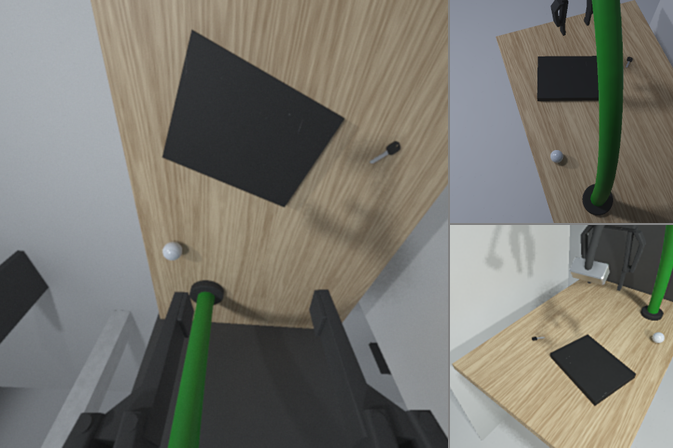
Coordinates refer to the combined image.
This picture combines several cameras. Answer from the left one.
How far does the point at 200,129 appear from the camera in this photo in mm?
322

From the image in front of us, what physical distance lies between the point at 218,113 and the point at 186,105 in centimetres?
4.3

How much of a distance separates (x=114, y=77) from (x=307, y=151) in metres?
0.292

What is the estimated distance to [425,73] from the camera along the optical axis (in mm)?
264

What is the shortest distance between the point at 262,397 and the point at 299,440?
0.109m

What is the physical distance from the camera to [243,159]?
343mm

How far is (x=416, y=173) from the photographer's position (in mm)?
345

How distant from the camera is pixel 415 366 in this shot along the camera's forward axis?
20.64 inches

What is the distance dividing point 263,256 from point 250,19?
0.410 m

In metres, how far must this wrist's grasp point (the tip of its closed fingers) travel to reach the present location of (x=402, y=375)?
0.766

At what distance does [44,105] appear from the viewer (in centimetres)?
113.9

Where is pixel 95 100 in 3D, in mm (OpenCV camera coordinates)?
(-588, -584, 1096)

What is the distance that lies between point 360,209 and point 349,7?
303 millimetres

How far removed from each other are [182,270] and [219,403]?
337mm

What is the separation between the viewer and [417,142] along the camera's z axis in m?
0.316

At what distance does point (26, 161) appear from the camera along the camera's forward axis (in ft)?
4.372

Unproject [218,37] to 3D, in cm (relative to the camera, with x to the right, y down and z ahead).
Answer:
(-0.3, -23.4, 27.3)

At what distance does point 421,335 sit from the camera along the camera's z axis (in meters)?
0.511

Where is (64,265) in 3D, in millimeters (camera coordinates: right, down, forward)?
(-1239, 325, 1876)
